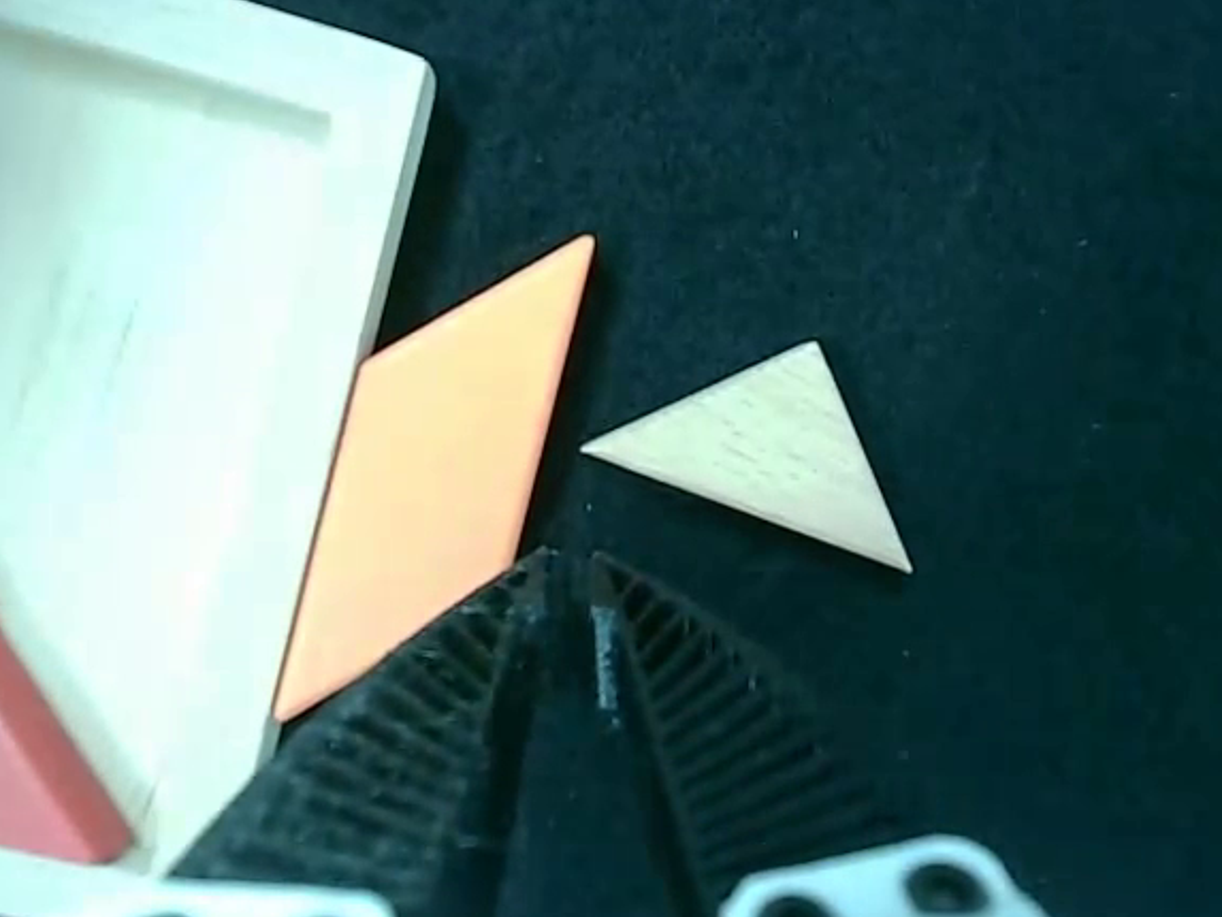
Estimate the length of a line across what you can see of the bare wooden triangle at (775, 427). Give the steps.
Real size ≈ 2.5 cm
Opposite edges: (744, 513), (808, 341)
Size in pixels = √((808 − 744)² + (513 − 341)²) = 184 px
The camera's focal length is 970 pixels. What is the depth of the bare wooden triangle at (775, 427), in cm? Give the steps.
Depth = focal length × real size ÷ size in pixels = 970 × 2.5 ÷ 184 = 13.2 cm
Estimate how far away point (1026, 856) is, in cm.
14.6
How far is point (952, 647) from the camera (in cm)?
14.2
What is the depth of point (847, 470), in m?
0.132
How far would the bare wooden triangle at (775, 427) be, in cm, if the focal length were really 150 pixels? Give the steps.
Depth = focal length × real size ÷ size in pixels = 150 × 2.5 ÷ 184 = 2.0 cm
